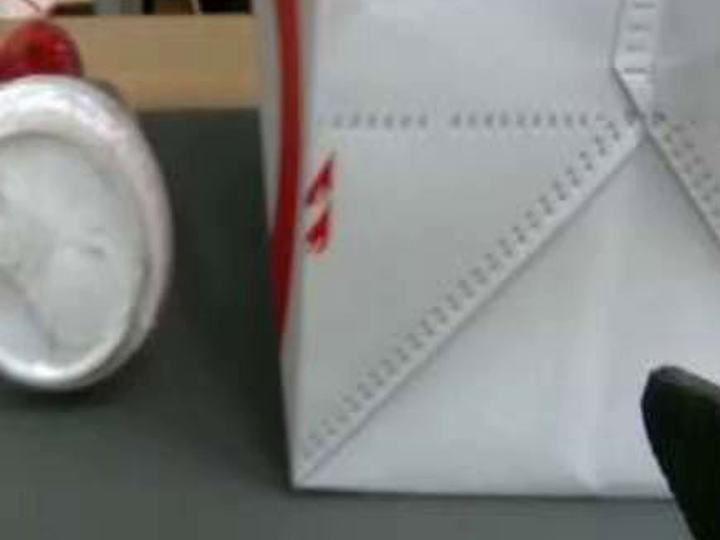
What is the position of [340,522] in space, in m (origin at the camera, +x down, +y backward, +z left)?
(0.061, -0.260, 0.007)

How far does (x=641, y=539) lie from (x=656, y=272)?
0.064 meters

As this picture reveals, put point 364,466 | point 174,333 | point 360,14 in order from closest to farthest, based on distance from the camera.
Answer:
point 360,14
point 364,466
point 174,333

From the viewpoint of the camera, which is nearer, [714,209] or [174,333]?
[714,209]

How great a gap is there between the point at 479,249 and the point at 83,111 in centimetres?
13.9

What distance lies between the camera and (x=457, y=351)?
254 millimetres

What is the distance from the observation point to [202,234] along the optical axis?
41.3 cm

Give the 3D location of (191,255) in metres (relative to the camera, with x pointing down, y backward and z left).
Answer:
(-0.005, -0.396, 0.084)

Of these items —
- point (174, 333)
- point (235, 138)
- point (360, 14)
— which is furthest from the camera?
point (235, 138)

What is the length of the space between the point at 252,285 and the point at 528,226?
0.539ft

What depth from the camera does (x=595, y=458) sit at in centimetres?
27.0

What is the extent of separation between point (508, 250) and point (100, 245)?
139 mm

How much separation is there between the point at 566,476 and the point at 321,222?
0.342 ft

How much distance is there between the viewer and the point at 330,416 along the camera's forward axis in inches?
10.12

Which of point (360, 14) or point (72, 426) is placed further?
point (72, 426)

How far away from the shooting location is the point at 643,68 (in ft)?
0.765

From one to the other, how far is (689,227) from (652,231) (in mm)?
10

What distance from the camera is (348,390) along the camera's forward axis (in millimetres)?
255

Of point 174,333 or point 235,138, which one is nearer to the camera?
point 174,333

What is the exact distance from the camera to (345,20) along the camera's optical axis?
0.220 meters

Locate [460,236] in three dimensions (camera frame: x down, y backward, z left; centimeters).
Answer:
(-0.7, -24.3, -2.8)

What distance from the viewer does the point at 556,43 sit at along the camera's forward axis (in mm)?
229

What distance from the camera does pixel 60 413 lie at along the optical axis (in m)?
0.294
